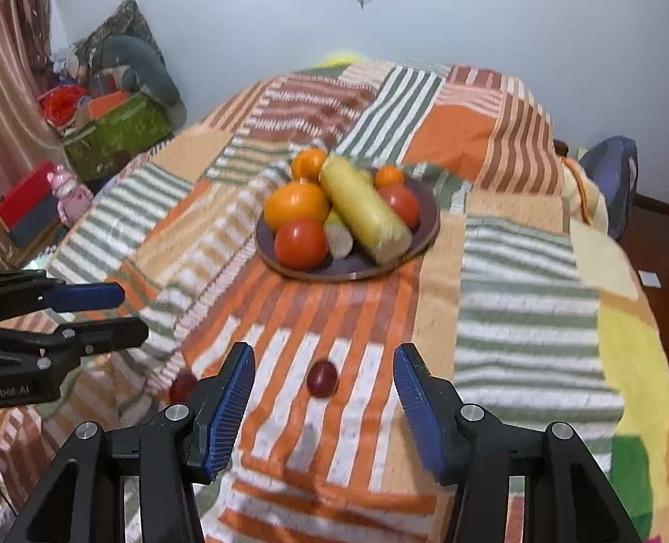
the surface at [409, 154] distance from viewpoint (cm) = 41.6
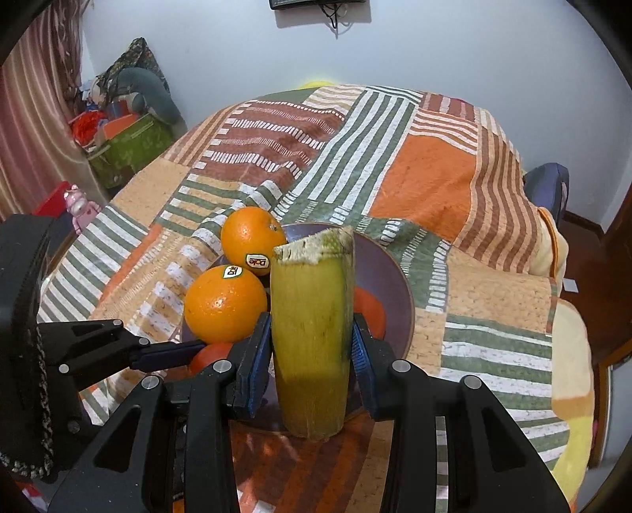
the surface at [457, 169] distance from viewpoint (cm) = 25.9
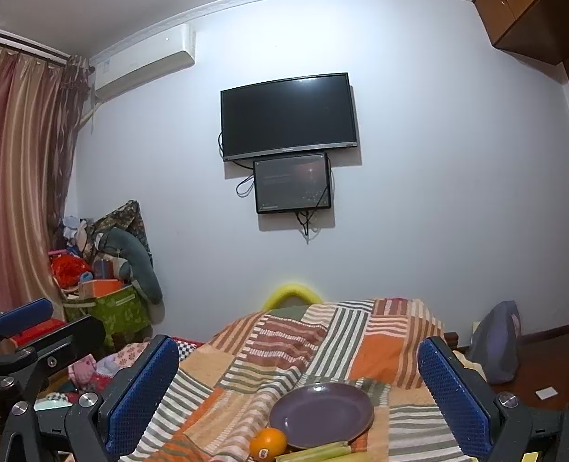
the surface at [178, 287] distance from viewpoint (cm) = 170.3
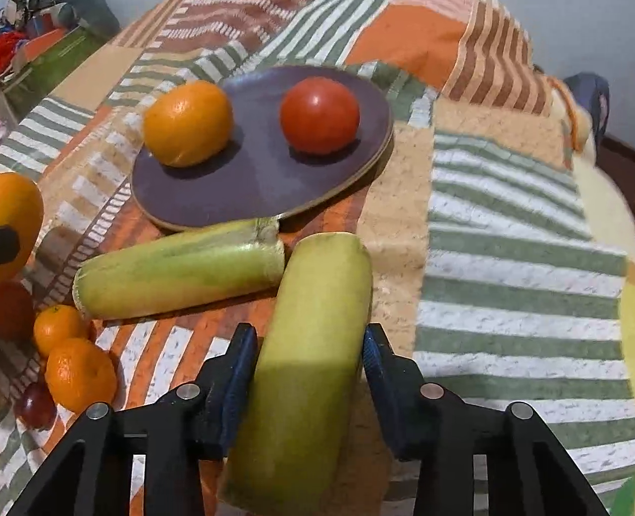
the surface at [75, 106] distance from viewpoint (cm) = 27.9
